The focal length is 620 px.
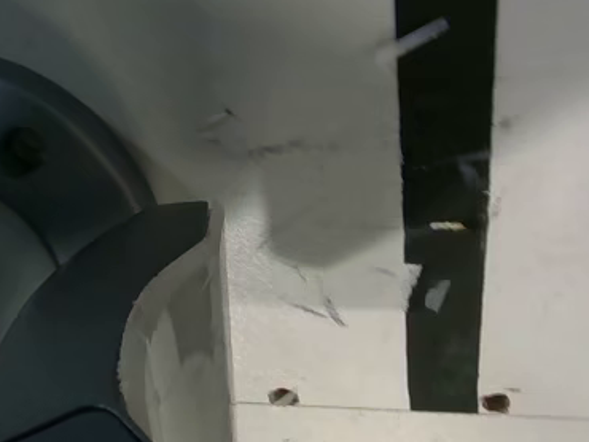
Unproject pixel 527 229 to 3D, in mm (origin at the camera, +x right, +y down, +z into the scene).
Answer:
(57, 3, 163)

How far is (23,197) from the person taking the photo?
0.155 metres

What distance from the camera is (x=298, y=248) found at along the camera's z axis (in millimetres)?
175

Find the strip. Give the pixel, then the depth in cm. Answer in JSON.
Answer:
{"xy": [446, 124], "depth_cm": 15.1}

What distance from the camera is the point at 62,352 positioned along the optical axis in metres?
0.077

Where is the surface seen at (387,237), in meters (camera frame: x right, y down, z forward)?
(0.024, 0.005, 0.169)

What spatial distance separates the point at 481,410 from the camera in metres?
0.198

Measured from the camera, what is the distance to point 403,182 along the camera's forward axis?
0.160 m

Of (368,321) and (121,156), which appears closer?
(121,156)

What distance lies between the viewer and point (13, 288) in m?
0.145

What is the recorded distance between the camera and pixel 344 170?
0.160m

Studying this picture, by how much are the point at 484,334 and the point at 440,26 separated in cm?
8.8

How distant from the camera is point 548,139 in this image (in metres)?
0.150

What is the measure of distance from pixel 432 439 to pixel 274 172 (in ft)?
0.360

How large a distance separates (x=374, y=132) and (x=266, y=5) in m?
0.039

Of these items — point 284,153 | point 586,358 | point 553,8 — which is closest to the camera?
point 553,8

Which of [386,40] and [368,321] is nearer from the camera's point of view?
[386,40]

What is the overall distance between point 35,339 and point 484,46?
110 mm
